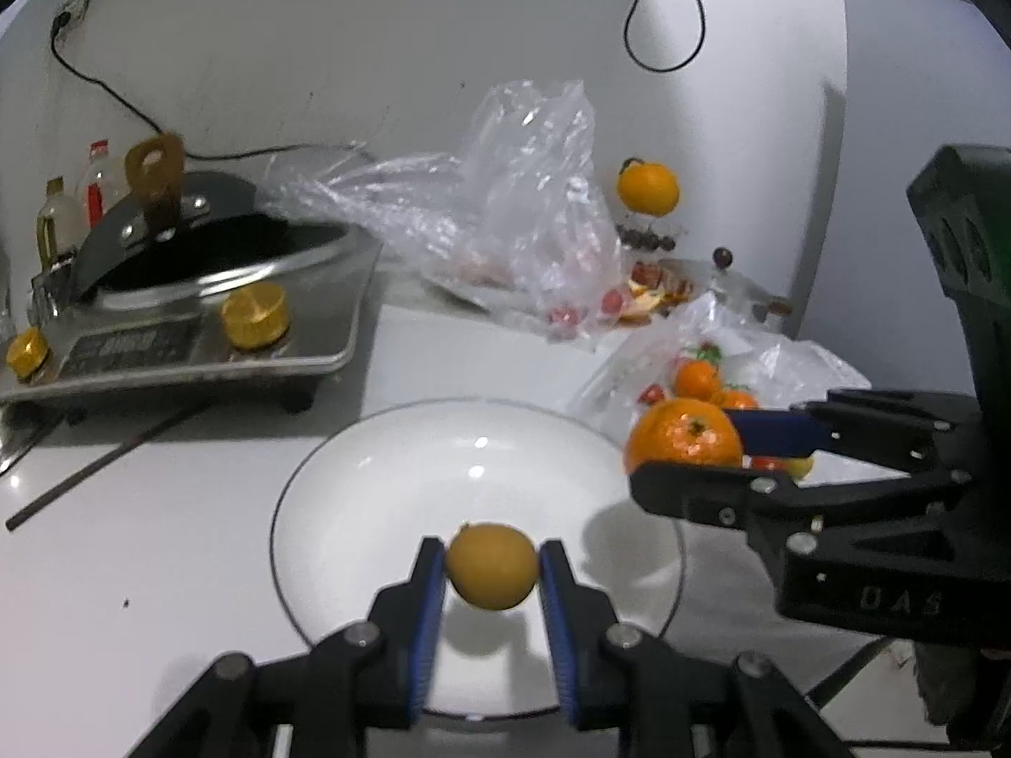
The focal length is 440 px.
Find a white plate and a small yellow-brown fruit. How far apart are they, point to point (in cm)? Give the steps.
White plate: pixel (378, 483), depth ≈ 21.7 cm
Small yellow-brown fruit: pixel (492, 575), depth ≈ 10.7 cm
Offset across the image ≈ 5.9 cm
Depth offset = 21.7 - 10.7 = 11.0 cm
Distance = sqrt(offset across the image^2 + depth offset^2) = sqrt(5.9^2 + 11.0^2) = 12.5 cm
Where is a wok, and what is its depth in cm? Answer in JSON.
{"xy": [233, 252], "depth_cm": 29.0}
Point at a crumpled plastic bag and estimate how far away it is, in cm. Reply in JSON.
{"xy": [520, 199], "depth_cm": 35.3}
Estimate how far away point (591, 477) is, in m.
0.226
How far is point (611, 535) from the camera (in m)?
0.201
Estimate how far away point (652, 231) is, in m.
0.588
